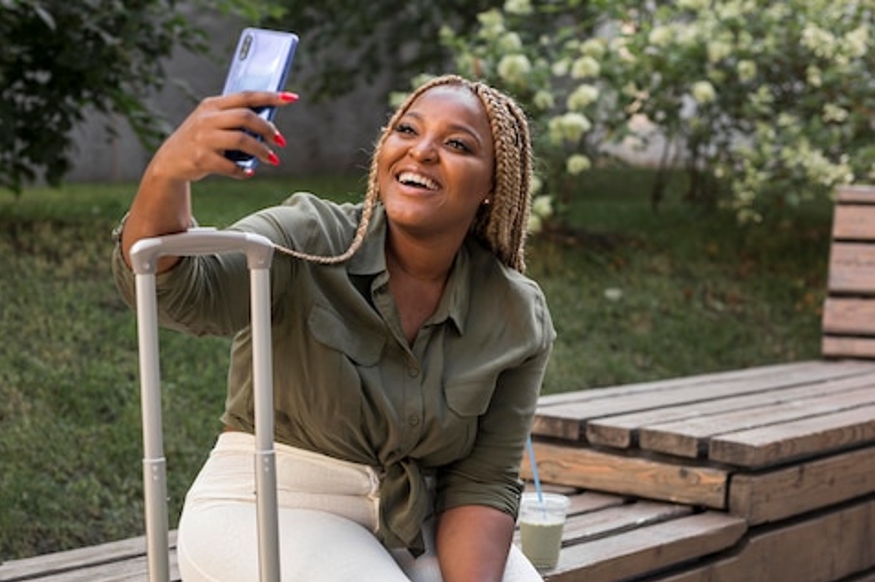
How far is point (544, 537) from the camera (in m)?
3.152
